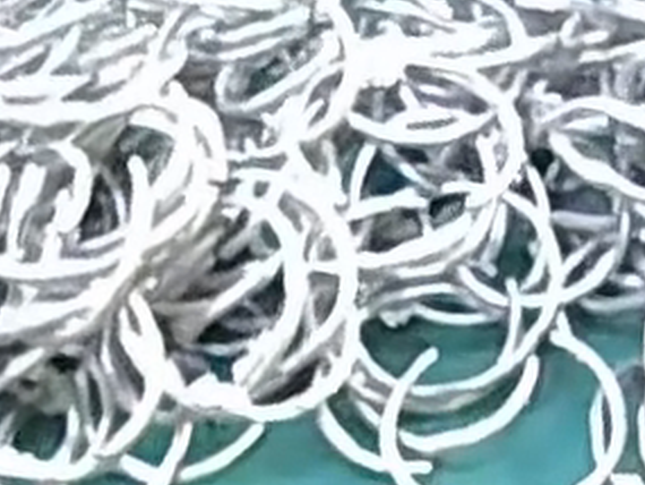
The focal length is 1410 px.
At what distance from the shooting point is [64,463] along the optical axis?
40.3 cm

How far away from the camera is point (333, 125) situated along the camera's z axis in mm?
420

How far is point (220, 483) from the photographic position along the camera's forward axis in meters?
0.412

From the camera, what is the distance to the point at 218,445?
418 millimetres

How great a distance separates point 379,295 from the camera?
1.423 ft

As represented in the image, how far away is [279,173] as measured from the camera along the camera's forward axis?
0.419 meters

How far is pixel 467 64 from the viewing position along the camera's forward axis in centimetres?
43.0

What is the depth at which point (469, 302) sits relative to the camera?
436 mm

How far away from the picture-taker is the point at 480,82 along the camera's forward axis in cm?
42.3

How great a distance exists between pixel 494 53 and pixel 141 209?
120mm

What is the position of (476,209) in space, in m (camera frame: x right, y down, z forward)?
(0.044, -0.009, 0.408)

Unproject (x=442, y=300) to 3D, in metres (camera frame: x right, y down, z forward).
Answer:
(0.037, 0.018, 0.435)

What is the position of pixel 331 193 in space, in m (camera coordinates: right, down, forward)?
(0.003, -0.014, 0.418)
